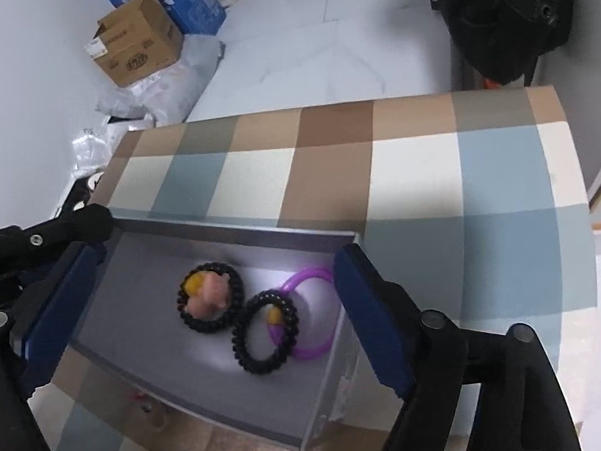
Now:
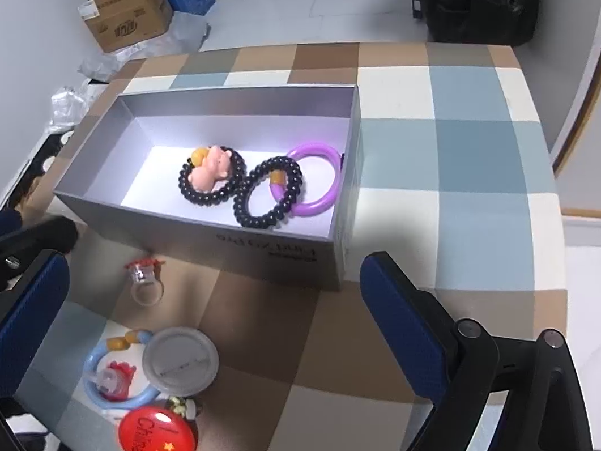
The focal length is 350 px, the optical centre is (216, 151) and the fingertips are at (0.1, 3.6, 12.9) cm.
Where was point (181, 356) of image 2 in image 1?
out of view
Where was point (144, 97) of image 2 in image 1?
[132, 222]
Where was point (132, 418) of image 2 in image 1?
out of view
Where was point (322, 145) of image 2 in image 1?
[325, 272]
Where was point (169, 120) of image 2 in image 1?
[163, 238]
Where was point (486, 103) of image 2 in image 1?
[525, 183]
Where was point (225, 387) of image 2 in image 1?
out of view
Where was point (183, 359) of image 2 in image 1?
out of view
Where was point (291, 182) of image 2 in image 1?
[287, 322]
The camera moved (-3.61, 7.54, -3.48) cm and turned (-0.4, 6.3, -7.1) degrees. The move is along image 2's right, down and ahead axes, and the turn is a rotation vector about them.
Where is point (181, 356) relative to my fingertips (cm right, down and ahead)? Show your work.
In image 1: out of view, so can't triangulate
Depth ≈ 16.7 cm
Right of the camera ≈ -1.9 cm
Down from the camera ≈ 11.2 cm
From the fingertips = (right, down, depth) - fingertips = (-1.9, 11.2, 16.7) - (0.1, 3.6, 12.9) = (-2.0, 7.6, 3.8) cm
Between the fingers? no
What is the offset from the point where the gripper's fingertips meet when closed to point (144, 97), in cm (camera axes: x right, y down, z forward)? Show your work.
In image 1: (132, 222)
Lens distortion: small
Without the rotation = (132, 222) rotated by (0.4, -6.3, 7.1) degrees = (82, 208)
Parallax in y = 208 - 97 = 111 px
Pixels from centre = 208 - 151 = 57 px
Depth = (focal length · move down - pixels from centre · move ahead) / parallax = (350 · 7.54 - 57 · (-3.48)) / 111 = (2639 - (-198.36)) / 111 = 2837.36 / 111 = 25.6 cm
Right of the camera ≈ -5.4 cm
Down from the camera ≈ -4.1 cm
From the fingertips = (right, down, depth) - fingertips = (-5.4, -4.1, 25.6) - (0.1, 3.6, 12.9) = (-5.5, -7.7, 12.7) cm
Between the fingers? no
